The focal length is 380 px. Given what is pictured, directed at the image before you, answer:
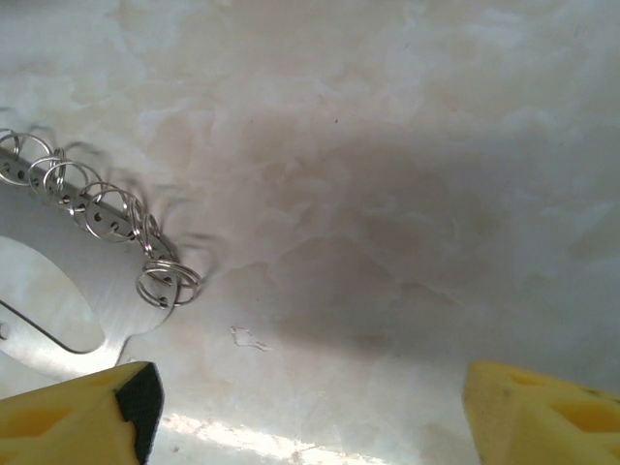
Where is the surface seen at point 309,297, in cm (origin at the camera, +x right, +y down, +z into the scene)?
(0.0, 2.3, 14.6)

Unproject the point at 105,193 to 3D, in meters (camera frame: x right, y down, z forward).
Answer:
(-0.093, -0.020, 0.172)

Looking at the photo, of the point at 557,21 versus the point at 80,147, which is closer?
the point at 557,21

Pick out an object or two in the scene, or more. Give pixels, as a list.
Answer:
- end ring [167,284]

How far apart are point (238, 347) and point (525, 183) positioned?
4.80 inches

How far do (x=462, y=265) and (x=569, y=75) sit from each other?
2.97 inches

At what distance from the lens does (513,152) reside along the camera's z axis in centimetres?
13.3

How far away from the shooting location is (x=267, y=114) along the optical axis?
0.16 meters

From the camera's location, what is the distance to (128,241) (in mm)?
166

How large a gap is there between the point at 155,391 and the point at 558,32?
0.559ft

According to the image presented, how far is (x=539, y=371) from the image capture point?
12.6cm

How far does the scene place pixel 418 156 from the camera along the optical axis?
14.0 cm

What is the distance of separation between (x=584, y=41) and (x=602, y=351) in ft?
0.34

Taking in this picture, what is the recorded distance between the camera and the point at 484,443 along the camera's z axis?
8.5 cm

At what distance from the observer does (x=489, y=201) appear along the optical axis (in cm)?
13.3

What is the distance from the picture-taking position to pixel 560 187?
0.421 ft

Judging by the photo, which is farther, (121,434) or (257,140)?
(257,140)

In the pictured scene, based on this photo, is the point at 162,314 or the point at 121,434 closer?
the point at 121,434
